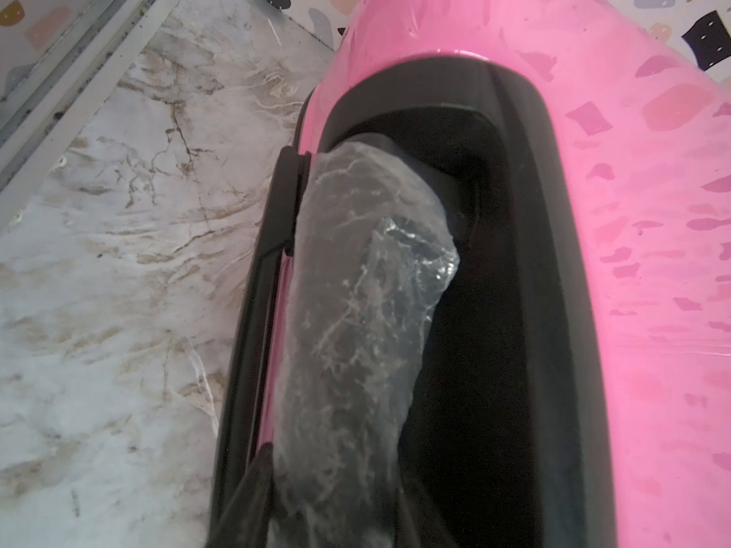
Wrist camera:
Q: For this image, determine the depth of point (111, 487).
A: 19.3 cm
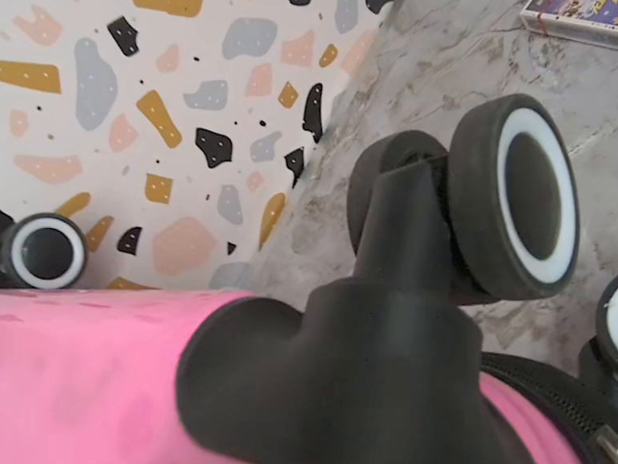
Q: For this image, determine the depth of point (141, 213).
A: 46.8 cm
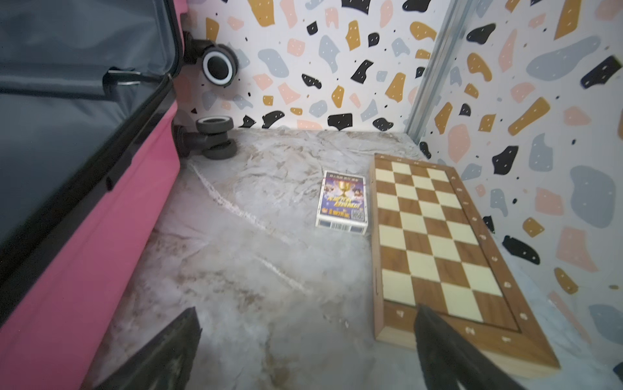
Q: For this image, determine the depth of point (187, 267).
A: 21.2 cm
